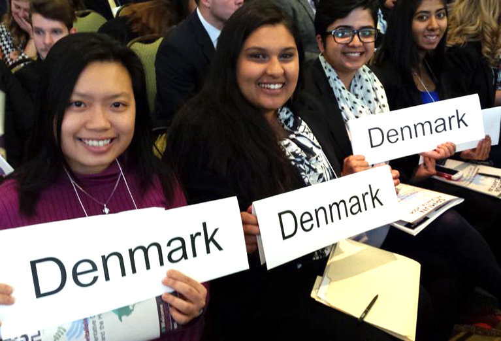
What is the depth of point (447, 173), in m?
2.51
